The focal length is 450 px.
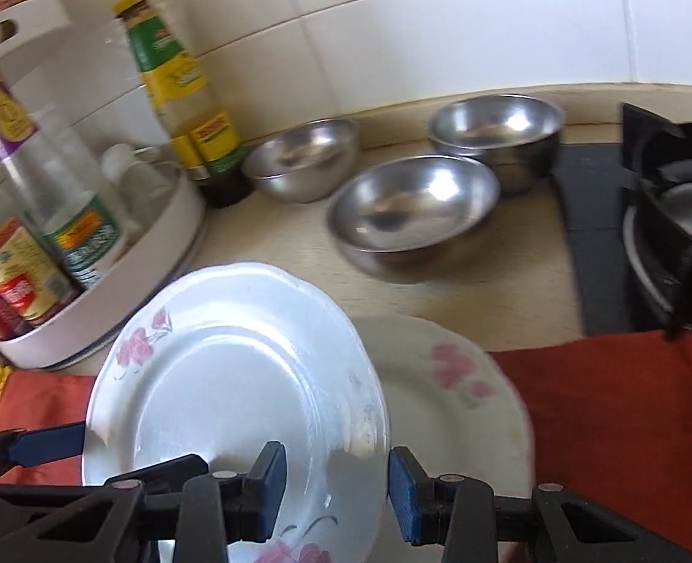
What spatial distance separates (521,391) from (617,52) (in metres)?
0.406

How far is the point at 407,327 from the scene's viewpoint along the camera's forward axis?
25.5 centimetres

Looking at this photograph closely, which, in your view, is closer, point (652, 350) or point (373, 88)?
point (652, 350)

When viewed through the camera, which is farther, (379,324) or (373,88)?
(373,88)

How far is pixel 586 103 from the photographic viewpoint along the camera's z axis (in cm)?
42.1

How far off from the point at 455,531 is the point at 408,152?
17.60 inches

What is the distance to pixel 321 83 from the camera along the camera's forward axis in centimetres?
47.7

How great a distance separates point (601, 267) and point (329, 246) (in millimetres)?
222

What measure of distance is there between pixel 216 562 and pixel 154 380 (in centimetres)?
18.0

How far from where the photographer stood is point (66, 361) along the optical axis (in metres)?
0.394

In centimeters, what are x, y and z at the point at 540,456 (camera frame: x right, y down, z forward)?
(9.4, 8.0, 19.3)

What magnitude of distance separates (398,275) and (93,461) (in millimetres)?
221

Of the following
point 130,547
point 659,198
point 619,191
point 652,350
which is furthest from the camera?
point 619,191

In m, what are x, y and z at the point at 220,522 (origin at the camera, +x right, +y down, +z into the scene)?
(-0.022, 0.041, 0.069)

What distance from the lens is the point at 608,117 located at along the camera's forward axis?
16.60 inches

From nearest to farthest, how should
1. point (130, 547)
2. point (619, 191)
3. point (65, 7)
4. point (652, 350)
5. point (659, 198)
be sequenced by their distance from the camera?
point (130, 547)
point (652, 350)
point (659, 198)
point (619, 191)
point (65, 7)

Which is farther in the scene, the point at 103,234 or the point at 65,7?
the point at 65,7

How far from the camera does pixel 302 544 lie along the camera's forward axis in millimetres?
132

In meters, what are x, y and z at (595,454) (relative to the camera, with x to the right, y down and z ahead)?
(0.118, 0.077, 0.180)

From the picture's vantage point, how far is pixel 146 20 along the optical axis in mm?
391

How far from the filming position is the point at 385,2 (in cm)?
41.3

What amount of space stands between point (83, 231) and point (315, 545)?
0.343 metres

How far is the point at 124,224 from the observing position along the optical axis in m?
0.413
